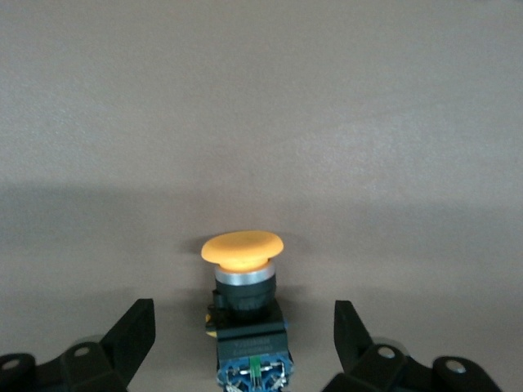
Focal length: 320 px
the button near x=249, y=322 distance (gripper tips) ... 1 inch
